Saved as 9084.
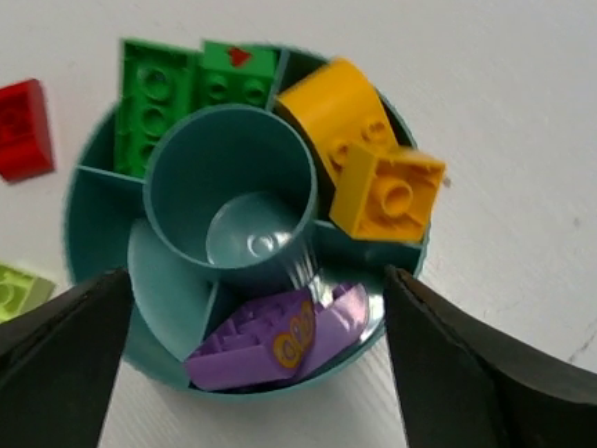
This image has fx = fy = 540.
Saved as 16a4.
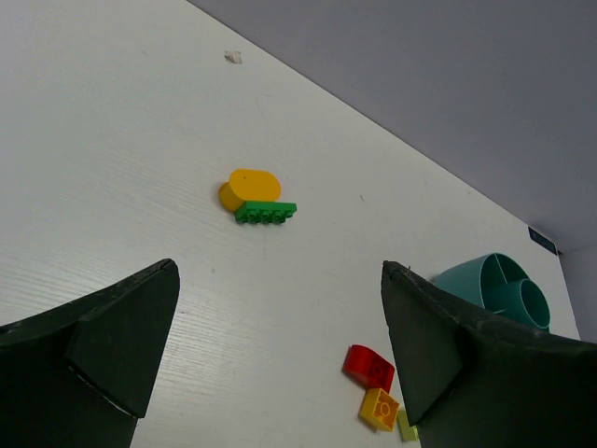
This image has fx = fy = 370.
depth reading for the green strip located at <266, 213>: 39.6 centimeters
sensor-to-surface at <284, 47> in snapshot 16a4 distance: 54.6 centimeters
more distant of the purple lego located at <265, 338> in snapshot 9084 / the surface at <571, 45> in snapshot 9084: the surface at <571, 45> in snapshot 9084
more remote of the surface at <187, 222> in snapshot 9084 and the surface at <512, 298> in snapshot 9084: the surface at <512, 298> in snapshot 9084
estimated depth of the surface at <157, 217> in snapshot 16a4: 36.0 centimeters
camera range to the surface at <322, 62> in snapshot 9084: 23.1 centimeters
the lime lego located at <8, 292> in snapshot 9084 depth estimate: 29.0 centimeters
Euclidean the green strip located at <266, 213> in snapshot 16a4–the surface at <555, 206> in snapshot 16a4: 67.2 centimeters
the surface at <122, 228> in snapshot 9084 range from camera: 26.3 centimeters
